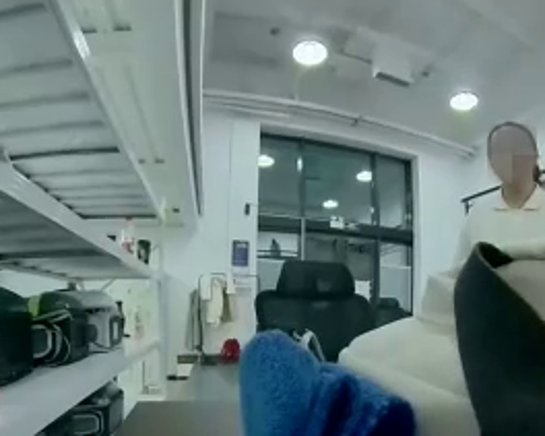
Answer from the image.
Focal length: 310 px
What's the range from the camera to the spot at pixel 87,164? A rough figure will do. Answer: It's about 137 cm away.
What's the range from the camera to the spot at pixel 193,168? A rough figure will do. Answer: It's about 372 cm away.
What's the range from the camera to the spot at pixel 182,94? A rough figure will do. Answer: It's about 234 cm away.
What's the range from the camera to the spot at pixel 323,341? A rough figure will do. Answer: It's about 119 cm away.
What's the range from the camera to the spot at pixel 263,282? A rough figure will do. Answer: It's about 582 cm away.
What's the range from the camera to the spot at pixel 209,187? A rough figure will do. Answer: It's about 588 cm away.
